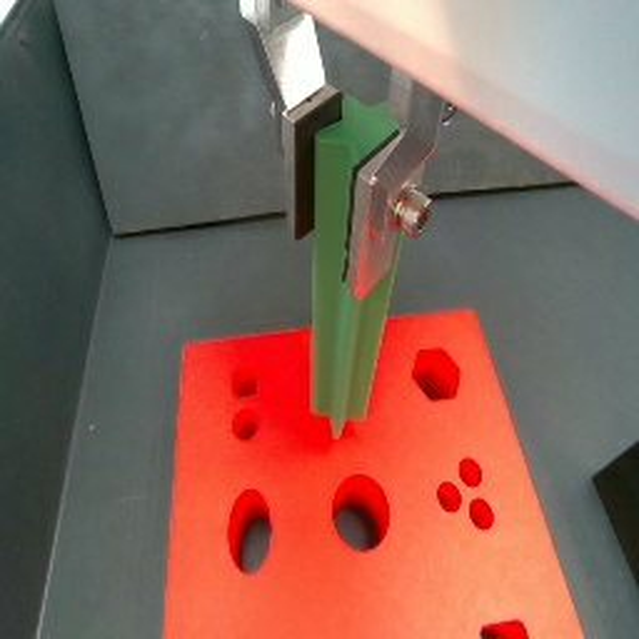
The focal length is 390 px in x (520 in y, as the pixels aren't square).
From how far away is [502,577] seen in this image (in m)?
0.225

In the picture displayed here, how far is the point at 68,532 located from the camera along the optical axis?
284mm

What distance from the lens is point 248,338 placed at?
0.300m

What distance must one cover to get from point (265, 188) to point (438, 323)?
0.706 feet

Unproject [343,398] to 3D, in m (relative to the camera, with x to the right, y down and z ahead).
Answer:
(0.016, 0.029, 0.198)

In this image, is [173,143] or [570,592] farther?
[173,143]

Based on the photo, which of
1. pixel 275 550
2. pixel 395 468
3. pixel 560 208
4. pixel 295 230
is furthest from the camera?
pixel 560 208

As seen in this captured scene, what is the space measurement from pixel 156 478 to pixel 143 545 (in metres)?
0.037

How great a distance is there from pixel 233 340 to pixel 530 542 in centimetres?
22.1

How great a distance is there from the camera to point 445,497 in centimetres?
25.5

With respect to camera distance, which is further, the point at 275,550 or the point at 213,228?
the point at 213,228

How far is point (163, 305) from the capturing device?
37.6cm

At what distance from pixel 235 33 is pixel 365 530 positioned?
14.38 inches

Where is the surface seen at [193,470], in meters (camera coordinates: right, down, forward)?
(-0.077, 0.072, 0.254)

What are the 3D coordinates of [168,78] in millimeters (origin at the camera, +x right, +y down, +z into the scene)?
(-145, -184, 391)

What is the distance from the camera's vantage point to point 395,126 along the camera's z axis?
0.127 m

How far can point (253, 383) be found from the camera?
11.69 inches

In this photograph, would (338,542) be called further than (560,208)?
No

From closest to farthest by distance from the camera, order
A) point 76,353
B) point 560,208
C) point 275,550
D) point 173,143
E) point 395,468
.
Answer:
point 275,550
point 395,468
point 76,353
point 173,143
point 560,208

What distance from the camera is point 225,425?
0.268 m

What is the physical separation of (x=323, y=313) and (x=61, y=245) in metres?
0.286

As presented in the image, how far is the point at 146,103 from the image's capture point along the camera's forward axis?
1.290ft

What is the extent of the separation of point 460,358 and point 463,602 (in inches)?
4.92
